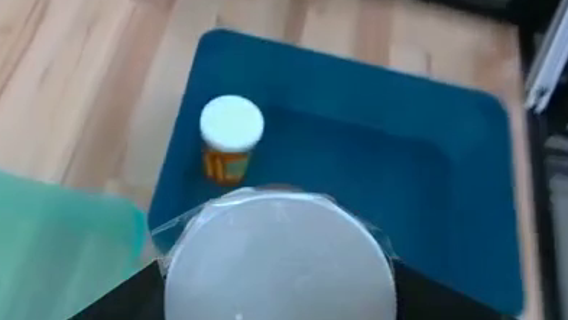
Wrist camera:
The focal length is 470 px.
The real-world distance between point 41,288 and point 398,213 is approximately 0.29 meters.
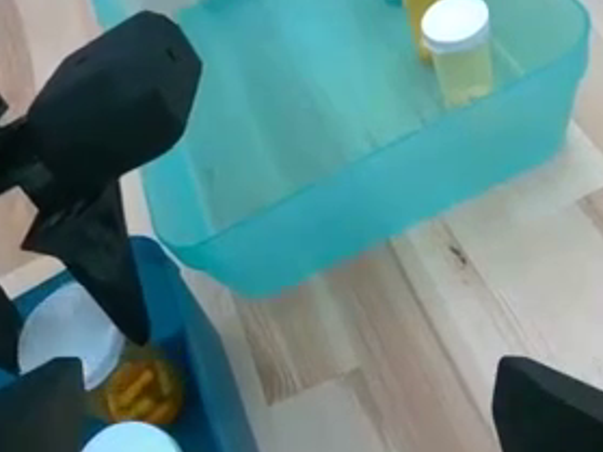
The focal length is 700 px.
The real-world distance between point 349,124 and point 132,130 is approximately 0.20 meters.
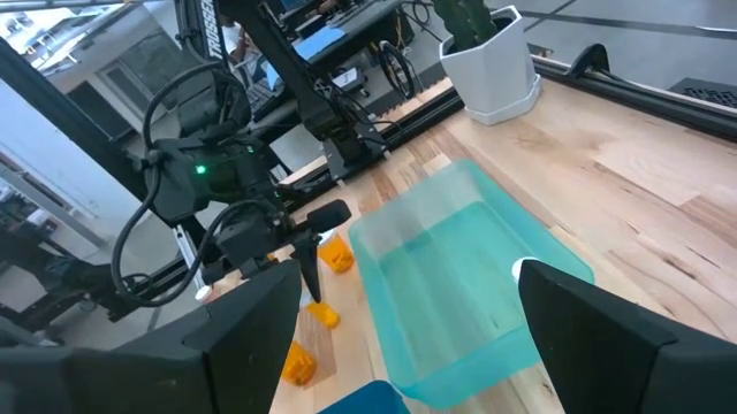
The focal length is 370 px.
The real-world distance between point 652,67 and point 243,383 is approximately 2.60 meters.
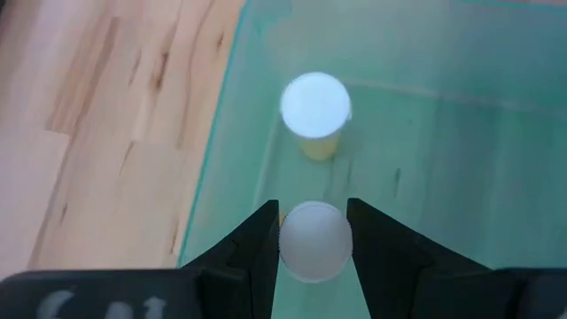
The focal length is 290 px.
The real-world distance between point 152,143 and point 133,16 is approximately 0.10 meters.
